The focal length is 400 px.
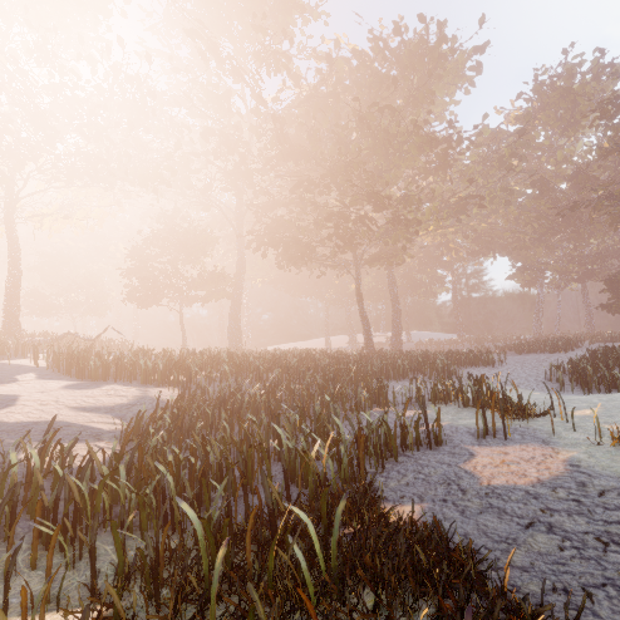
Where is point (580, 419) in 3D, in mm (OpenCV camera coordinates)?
(6941, 2819, 9668)

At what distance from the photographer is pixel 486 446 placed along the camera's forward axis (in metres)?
8.45

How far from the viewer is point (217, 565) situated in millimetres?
3372

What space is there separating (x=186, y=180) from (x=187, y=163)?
3.27m

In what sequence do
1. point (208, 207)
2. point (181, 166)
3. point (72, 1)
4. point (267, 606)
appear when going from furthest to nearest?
1. point (208, 207)
2. point (181, 166)
3. point (72, 1)
4. point (267, 606)

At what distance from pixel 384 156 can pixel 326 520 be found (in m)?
34.5

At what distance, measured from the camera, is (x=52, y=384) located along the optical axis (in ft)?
51.1

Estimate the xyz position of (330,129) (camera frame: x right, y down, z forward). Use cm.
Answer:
(186, -1464, 3425)

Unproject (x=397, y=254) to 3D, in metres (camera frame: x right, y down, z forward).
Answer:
(8.85, -5.44, 40.16)

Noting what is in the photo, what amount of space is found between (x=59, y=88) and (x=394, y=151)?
23.5 meters

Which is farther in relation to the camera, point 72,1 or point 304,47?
point 304,47

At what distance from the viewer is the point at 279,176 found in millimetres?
31923

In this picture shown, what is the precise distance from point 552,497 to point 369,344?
99.3 feet

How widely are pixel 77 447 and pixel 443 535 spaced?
880 cm

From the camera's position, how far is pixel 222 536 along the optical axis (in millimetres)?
4335

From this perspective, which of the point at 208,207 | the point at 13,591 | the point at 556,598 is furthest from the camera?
the point at 208,207

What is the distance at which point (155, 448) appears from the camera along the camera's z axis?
8.52m

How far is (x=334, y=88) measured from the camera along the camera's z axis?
37.4 metres

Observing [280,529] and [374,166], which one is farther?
[374,166]

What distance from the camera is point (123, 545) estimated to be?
17.2ft

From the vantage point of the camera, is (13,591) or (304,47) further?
(304,47)

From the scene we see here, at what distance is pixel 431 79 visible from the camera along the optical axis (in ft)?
140

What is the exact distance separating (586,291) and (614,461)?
197 feet
